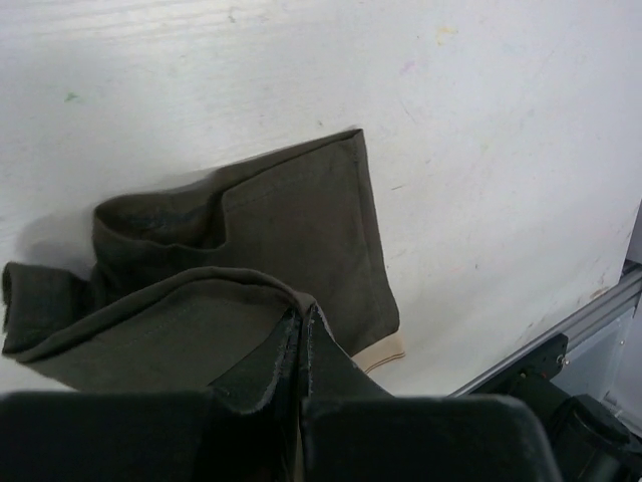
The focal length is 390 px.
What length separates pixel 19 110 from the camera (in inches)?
6.72

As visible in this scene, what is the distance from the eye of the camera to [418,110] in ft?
0.908

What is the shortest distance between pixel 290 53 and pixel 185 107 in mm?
66

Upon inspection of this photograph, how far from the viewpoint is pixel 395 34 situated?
24.6 cm

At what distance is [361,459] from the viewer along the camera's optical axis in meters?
0.030

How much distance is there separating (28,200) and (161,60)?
9.2cm

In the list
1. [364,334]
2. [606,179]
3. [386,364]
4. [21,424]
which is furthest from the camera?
[606,179]

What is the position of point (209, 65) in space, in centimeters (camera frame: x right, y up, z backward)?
(-6.1, 9.2, -20.1)

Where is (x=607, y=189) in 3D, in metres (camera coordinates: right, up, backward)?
(0.327, 0.064, -0.452)

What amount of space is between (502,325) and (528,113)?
238 millimetres

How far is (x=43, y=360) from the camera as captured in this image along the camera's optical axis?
19.2 cm

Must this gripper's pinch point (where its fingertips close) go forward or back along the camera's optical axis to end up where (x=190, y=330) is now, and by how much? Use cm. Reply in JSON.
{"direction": "forward", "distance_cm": 6.2}

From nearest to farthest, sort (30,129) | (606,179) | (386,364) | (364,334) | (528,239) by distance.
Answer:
(30,129) < (364,334) < (386,364) < (528,239) < (606,179)

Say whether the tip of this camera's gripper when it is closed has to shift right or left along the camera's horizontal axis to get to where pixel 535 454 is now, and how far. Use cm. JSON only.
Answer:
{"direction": "right", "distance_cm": 2.5}

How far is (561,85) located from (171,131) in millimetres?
331

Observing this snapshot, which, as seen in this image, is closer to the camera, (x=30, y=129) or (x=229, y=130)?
(x=30, y=129)

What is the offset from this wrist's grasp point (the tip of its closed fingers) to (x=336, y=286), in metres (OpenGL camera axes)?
(0.015, -0.008, -0.149)

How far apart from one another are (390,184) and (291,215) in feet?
0.269

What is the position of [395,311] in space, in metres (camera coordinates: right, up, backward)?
(0.060, -0.059, -0.344)

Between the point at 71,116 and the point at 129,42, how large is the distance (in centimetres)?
4.4

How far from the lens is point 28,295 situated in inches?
7.48

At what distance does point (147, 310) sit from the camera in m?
0.207

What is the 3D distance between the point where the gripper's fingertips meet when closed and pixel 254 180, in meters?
0.112

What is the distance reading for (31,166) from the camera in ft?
0.591

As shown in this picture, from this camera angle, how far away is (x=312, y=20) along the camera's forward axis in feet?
0.714

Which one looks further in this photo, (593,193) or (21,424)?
(593,193)

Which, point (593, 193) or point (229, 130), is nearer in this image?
point (229, 130)
